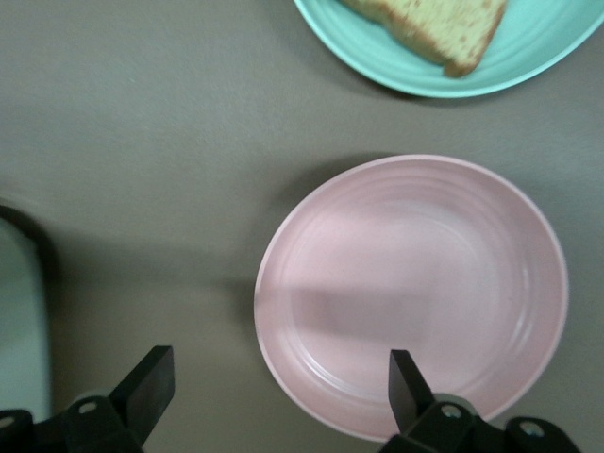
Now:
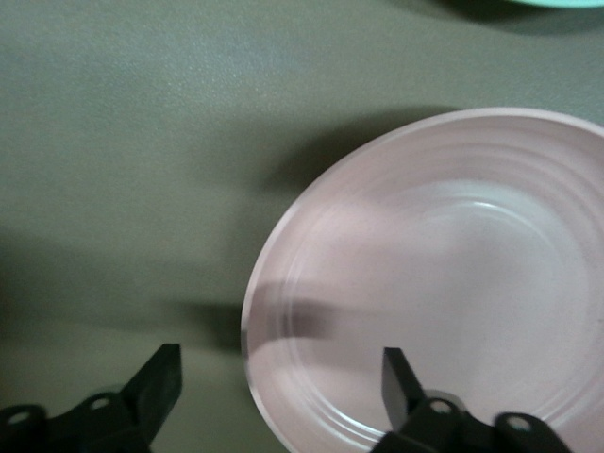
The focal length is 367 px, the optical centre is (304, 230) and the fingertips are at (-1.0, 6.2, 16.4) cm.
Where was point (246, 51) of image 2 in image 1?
[256, 121]
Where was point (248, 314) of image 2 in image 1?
[259, 291]
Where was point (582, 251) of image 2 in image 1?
[492, 250]
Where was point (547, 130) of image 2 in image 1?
[454, 169]
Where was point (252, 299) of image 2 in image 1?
[261, 281]
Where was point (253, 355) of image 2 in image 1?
[261, 319]
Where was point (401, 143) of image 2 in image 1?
[360, 175]
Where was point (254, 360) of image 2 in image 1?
[262, 322]
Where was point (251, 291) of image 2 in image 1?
[261, 274]
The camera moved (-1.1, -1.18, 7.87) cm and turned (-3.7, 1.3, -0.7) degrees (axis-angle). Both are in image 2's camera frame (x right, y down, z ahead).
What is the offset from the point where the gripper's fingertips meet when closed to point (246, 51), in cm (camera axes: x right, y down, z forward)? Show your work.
In image 1: (256, 121)
Lens distortion: small
Corrected for the turn = (256, 121) rotated by (3.7, -1.3, 0.7) degrees = (248, 94)
Shift in y = 94 − 51 = 43 px
Pixels from centre = 94 − 230 = -136 px
Depth = (focal length × move down − pixels from centre × move ahead) / shift = (367 × (-1.18) − (-136) × 7.87) / 43 = (-433.06 − (-1070.32)) / 43 = 637.26 / 43 = 14.8 cm
Right of the camera = (x − centre x) × depth / focal length = (246 − 304) × 14.8 / 367 = -2.3 cm
Down from the camera = (y − centre y) × depth / focal length = (51 − 230) × 14.8 / 367 = -7.2 cm
Offset = (right, down, depth) − fingertips = (-2.3, -7.2, 14.8) − (-1.0, 6.2, 16.4) = (-1.3, -13.4, -1.6) cm
Between the fingers? no
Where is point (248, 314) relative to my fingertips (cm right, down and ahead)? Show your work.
In image 1: (259, 291)
Lens distortion: small
Corrected for the turn = (259, 291) rotated by (3.7, -1.3, 0.7) degrees = (250, 266)
Shift in y = 266 − 314 = -48 px
Pixels from centre = 266 − 230 = 36 px
Depth = (focal length × move down − pixels from centre × move ahead) / shift = (367 × (-1.18) − 36 × 7.87) / (-48) = (-433.06 − 283.32) / (-48) = -716.38 / (-48) = 14.9 cm
Right of the camera = (x − centre x) × depth / focal length = (248 − 304) × 14.9 / 367 = -2.3 cm
Down from the camera = (y − centre y) × depth / focal length = (314 − 230) × 14.9 / 367 = 3.4 cm
Offset = (right, down, depth) − fingertips = (-2.3, 3.4, 14.9) − (-1.0, 6.2, 16.4) = (-1.3, -2.8, -1.5) cm
Between the fingers? no
